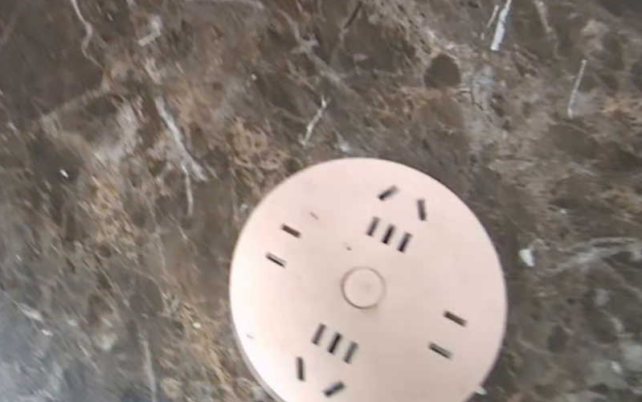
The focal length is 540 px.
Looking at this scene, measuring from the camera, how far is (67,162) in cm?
24.7

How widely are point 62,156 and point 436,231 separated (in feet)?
0.56

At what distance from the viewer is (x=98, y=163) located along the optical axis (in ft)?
0.82

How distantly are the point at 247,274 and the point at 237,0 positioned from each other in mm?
143

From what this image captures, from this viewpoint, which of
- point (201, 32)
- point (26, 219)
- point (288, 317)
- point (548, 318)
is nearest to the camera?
point (288, 317)

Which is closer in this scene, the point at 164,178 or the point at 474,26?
the point at 164,178

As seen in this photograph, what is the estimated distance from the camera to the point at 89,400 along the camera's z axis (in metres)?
0.21

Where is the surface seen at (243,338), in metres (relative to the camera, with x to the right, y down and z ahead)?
(-0.030, 0.050, 0.207)

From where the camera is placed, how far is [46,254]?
0.759 feet

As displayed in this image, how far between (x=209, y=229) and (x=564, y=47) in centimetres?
17.9

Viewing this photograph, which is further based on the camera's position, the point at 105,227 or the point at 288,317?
the point at 105,227

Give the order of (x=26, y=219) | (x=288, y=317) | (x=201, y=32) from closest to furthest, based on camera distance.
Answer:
1. (x=288, y=317)
2. (x=26, y=219)
3. (x=201, y=32)

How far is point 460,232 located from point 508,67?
0.10m

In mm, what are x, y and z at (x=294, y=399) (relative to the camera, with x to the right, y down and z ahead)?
(-10, 69, 204)

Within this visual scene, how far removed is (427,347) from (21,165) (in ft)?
0.65

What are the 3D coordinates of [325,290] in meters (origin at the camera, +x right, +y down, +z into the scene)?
(0.000, 0.033, 0.218)

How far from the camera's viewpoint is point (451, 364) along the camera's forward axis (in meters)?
0.22

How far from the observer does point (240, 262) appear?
216 millimetres

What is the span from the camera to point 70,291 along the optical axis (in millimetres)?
228

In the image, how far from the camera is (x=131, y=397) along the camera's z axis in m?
0.22

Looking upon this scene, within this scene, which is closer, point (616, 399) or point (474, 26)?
point (616, 399)

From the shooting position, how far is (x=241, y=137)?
264 millimetres

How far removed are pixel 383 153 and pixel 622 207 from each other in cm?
9.6
